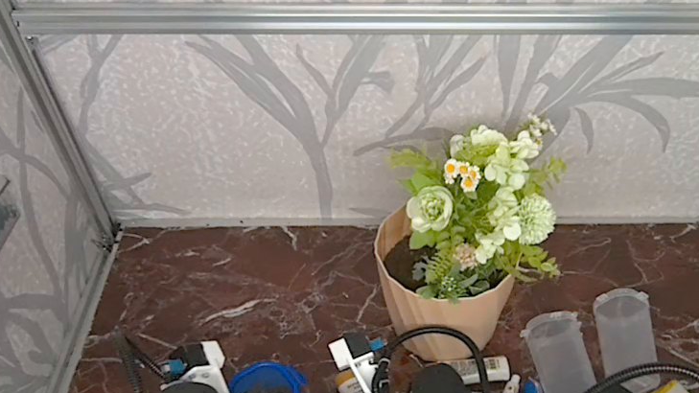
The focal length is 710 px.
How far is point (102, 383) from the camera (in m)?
1.03
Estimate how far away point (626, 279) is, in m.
1.16
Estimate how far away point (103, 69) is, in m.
1.04
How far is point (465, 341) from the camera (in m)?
0.89
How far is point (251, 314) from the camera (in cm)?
111.2
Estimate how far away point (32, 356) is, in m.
1.05
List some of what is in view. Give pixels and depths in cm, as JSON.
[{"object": "green white artificial flowers", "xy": [477, 218], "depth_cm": 85.9}]
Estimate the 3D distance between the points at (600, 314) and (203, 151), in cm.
69.0
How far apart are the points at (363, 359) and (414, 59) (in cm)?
46.2
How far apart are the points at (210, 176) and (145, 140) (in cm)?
11.8
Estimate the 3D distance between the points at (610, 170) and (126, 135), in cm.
79.8
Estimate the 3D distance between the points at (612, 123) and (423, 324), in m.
0.47
